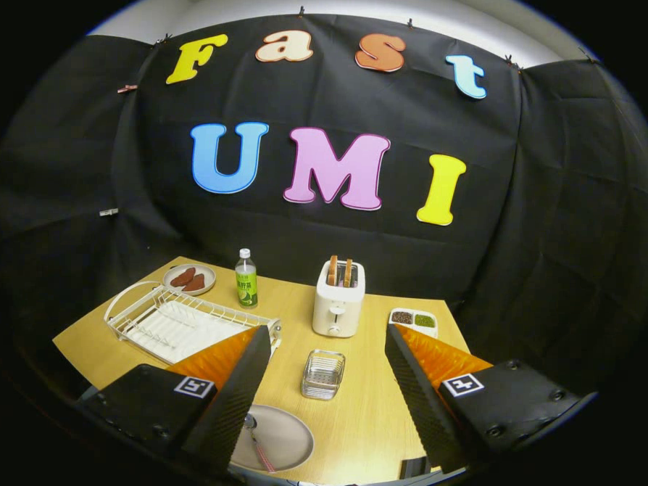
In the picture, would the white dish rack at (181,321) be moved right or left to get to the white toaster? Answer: right
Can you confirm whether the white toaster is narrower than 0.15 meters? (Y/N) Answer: Y
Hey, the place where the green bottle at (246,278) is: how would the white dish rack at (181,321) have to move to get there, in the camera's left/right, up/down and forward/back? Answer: 0.180 meters to the right / 0.137 meters up / 0.093 meters forward
